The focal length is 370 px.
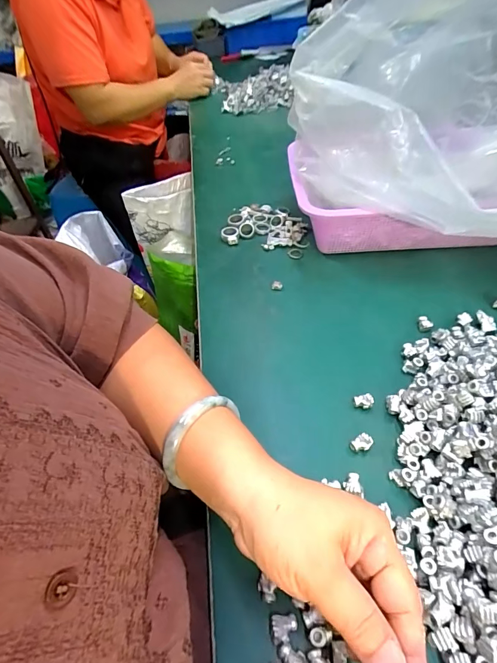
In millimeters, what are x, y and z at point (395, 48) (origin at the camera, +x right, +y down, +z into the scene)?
(167, -322, 416)

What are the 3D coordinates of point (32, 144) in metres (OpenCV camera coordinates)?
(-0.845, -0.730, 1.431)

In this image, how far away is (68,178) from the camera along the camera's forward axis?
1186mm

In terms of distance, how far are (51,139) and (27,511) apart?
6.202 feet

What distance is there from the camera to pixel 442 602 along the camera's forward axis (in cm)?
22.6

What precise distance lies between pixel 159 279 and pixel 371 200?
0.406 metres

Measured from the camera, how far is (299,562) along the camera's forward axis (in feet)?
0.575

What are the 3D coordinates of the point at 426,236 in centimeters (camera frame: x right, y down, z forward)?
(22.4, -12.0, 46.2)

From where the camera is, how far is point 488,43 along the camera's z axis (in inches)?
21.37

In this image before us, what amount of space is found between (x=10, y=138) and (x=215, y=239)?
4.438ft

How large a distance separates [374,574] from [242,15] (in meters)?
1.685

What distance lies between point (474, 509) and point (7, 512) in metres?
0.284

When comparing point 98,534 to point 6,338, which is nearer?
point 98,534

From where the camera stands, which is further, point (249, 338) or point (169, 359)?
point (249, 338)

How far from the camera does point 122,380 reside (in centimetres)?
26.9

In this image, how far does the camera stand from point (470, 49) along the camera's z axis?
550mm

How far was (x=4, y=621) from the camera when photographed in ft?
0.449

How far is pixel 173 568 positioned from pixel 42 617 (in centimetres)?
9.4

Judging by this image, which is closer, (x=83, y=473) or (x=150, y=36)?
(x=83, y=473)

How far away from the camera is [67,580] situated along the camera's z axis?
0.154 metres

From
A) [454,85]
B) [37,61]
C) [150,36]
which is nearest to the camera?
[454,85]

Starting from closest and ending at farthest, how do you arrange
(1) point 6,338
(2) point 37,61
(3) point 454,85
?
1. (1) point 6,338
2. (3) point 454,85
3. (2) point 37,61

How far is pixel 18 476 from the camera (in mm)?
156
